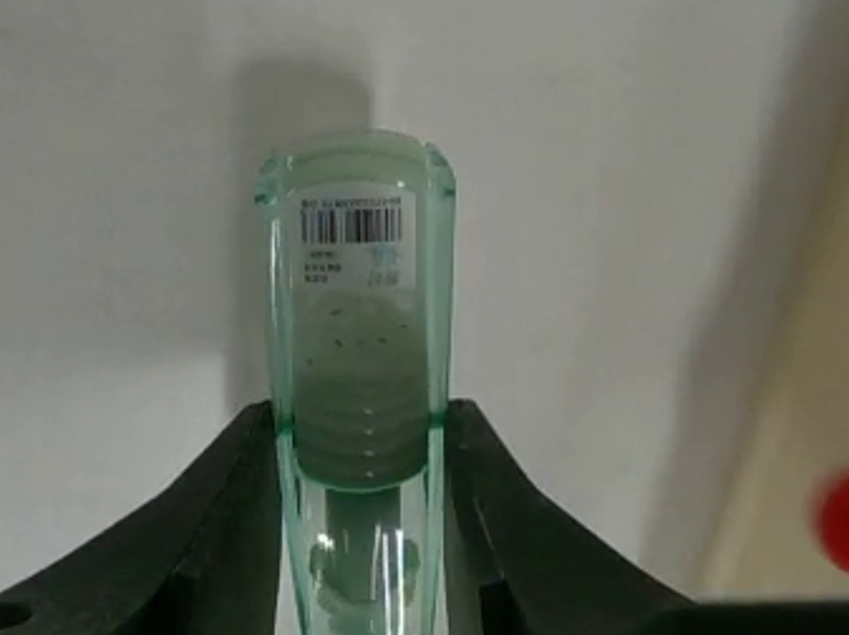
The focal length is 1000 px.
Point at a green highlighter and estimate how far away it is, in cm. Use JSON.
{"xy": [358, 205], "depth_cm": 13.0}
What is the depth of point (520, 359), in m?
0.18
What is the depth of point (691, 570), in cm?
21.9
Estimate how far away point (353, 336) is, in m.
0.13
